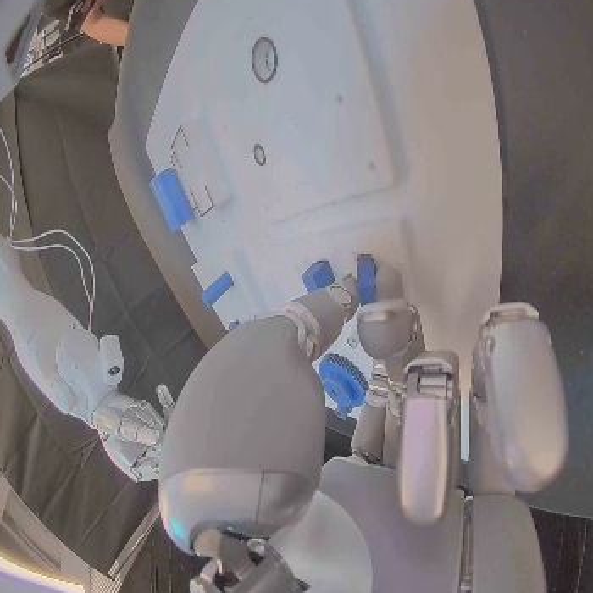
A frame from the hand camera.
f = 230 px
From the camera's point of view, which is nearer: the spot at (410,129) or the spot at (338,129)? spot at (410,129)
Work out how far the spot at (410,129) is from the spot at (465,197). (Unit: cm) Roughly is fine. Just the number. 4
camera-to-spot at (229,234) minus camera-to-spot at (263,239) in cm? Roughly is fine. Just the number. 4
